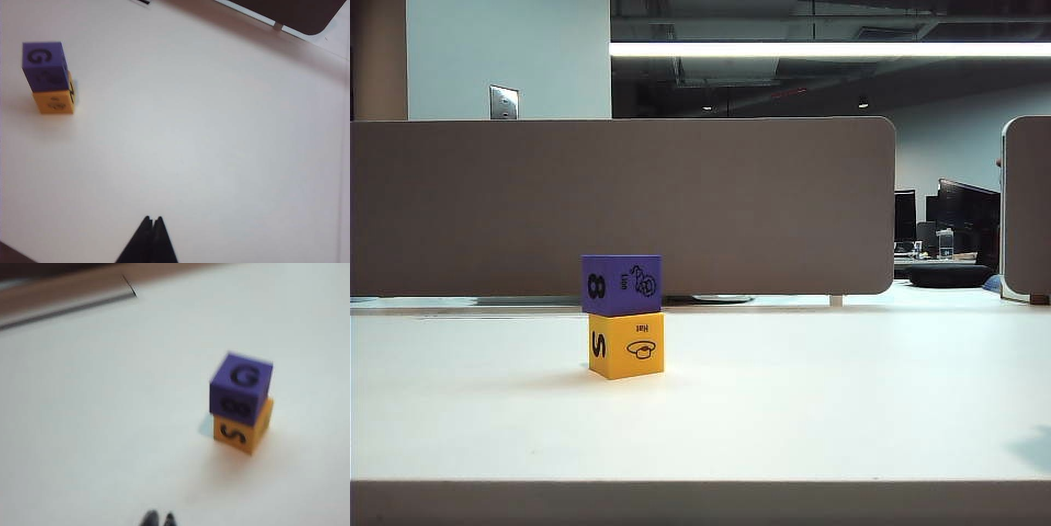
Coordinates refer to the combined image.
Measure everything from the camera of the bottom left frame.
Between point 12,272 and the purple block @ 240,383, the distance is 54.4 cm.
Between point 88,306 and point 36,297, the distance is 10.8 cm.
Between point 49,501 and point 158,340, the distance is 28.3 cm.
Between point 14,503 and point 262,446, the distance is 27.5 cm.
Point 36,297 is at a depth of 66.3 cm.
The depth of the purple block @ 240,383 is 34.0 cm.
